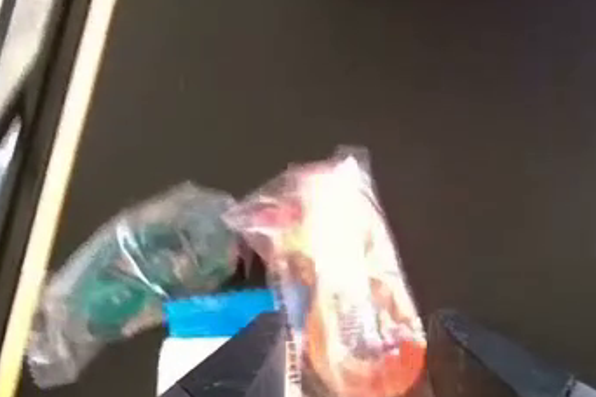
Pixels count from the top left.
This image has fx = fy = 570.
gap fingertips the blue-and-white mini bar near [218, 316]: 0.037 m.
sideways move to the greenish packet near [131, 272]: Left 0.055 m.
gripper approach offset of the greenish packet near [131, 272]: 0.031 m.
